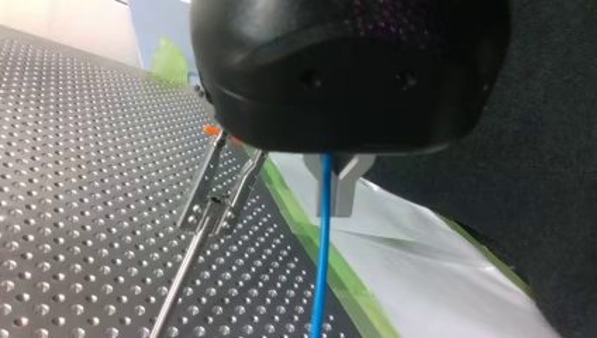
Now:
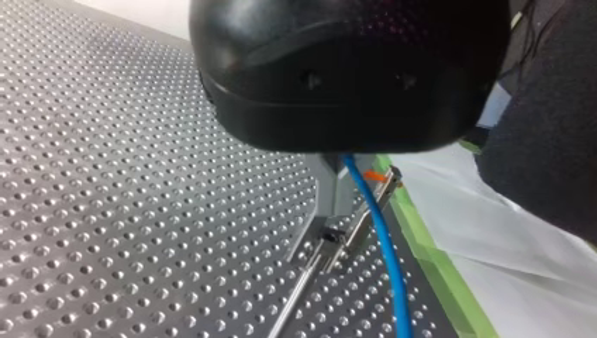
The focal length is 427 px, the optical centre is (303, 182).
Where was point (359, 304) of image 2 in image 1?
[245, 277]
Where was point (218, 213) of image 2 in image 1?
[93, 205]
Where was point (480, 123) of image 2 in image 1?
hidden
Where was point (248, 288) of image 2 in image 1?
[132, 272]
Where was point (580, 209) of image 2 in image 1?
[426, 184]
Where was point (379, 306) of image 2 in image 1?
[263, 276]
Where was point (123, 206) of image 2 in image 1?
out of view
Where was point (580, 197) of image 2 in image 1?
[426, 174]
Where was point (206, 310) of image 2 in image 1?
[89, 296]
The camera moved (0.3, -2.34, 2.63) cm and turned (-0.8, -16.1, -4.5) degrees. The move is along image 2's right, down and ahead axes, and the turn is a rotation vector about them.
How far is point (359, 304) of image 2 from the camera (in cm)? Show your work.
Same point in image 1: (245, 277)
Lens distortion: small
Corrected for the turn = (245, 277) rotated by (0.8, 16.1, 4.5) degrees = (359, 271)
Parallax in y = 271 - 304 = -33 px
Pixels from centre = 271 - 182 = 89 px
Depth = (focal length * move down - pixels from centre * move ahead) / parallax = (427 * (-2.34) - 89 * 2.63) / (-33) = (-999.18 - 234.07) / (-33) = -1233.25 / (-33) = 37.4 cm
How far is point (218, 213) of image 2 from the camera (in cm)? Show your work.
Same point in image 1: (93, 205)
Lens distortion: small
Corrected for the turn = (93, 205) rotated by (0.8, 16.1, 4.5) degrees = (226, 187)
Parallax in y = 187 - 213 = -26 px
Pixels from centre = 187 - 182 = 5 px
Depth = (focal length * move down - pixels from centre * move ahead) / parallax = (427 * (-2.34) - 5 * 2.63) / (-26) = (-999.18 - 13.15) / (-26) = -1012.33 / (-26) = 38.9 cm
